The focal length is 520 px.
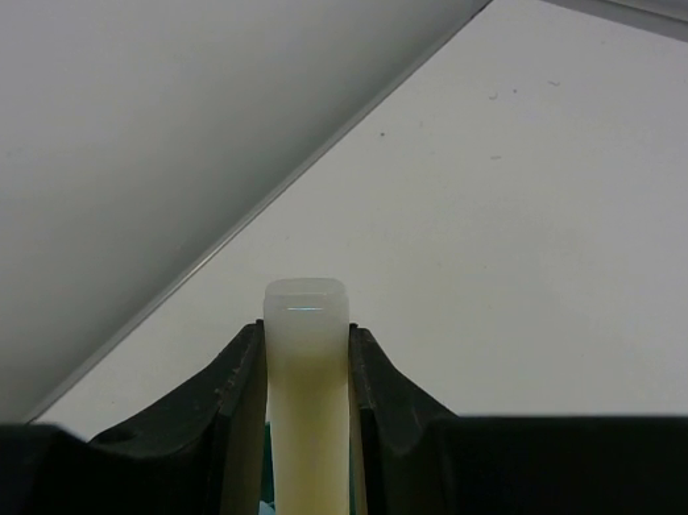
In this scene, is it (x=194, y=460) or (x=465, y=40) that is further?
(x=465, y=40)

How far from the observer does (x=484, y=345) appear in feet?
1.146

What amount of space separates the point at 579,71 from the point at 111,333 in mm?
519

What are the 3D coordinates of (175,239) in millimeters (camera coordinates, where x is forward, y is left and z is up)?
(530, 174, 19)

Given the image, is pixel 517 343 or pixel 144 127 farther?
pixel 144 127

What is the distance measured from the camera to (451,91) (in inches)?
19.24

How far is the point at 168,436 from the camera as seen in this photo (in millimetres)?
72

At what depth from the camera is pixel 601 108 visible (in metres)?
0.435

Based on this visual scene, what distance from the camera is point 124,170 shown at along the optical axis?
460 mm

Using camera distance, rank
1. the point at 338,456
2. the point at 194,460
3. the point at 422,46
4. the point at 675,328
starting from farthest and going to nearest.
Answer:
the point at 422,46, the point at 675,328, the point at 338,456, the point at 194,460

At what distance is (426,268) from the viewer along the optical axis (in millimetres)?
393

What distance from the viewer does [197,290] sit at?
0.435m

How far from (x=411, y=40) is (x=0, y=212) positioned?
477mm

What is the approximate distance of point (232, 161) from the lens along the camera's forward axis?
0.534 metres

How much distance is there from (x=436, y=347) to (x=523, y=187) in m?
0.150

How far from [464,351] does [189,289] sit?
0.769 ft

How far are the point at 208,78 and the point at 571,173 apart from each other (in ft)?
1.059

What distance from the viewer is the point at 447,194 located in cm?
42.6

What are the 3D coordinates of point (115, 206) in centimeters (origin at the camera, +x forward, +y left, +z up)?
(46.9, 21.0, 4.7)

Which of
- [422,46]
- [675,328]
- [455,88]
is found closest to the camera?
[675,328]

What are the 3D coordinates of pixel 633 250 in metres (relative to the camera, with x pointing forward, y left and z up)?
(0.361, -0.201, 0.004)

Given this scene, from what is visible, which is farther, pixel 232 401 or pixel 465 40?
pixel 465 40

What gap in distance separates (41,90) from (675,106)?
493 millimetres
